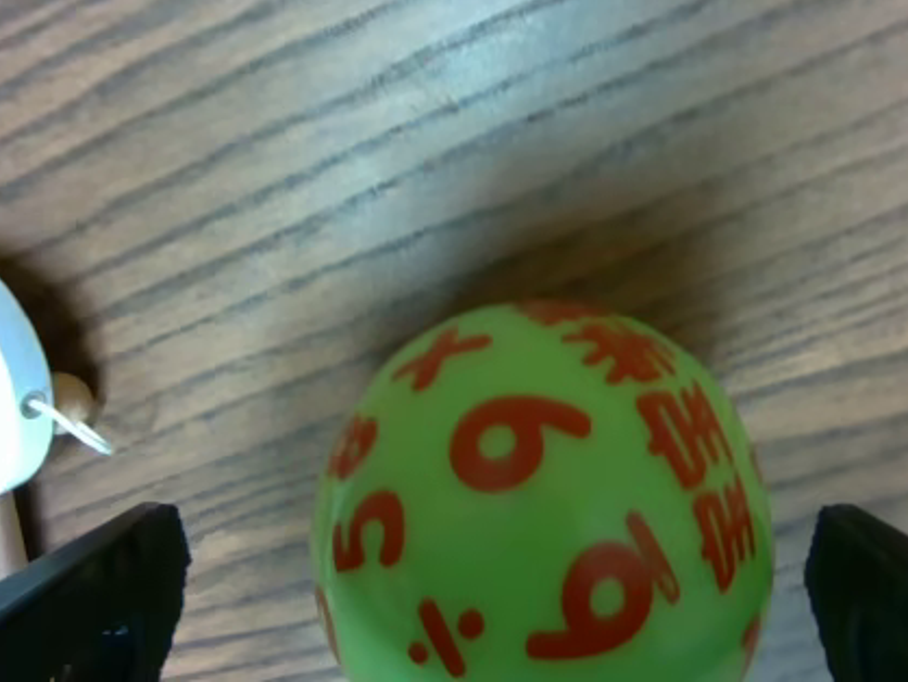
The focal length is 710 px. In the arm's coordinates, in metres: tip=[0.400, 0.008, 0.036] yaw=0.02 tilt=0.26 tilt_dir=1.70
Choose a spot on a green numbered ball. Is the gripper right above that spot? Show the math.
Green numbered ball: pixel (544, 531)
Where the gripper would land: (485, 546)
Error right in the image ≈ 0.007 m
Error up in the image ≈ 0.013 m
Image right, in the arm's axes = (cos(yaw), sin(yaw)) = (cos(0.02), sin(0.02)) = (1.000, 0.020)
Image up, in the arm's axes = (-sin(yaw), cos(yaw)) = (-0.020, 1.000)
Move = error right × image right + error up × image up = 0.007 × (1.000, 0.020) + 0.013 × (-0.020, 1.000) = (0.007, 0.013) m
Goal = tip + move = (0.400, 0.008) + (0.007, 0.013) = (0.407, 0.021) m
Length of the move = √(0.007² + 0.013²) = 0.015 m
Lined up (within 0.02 m)? 0.015 < 0.02, so yes
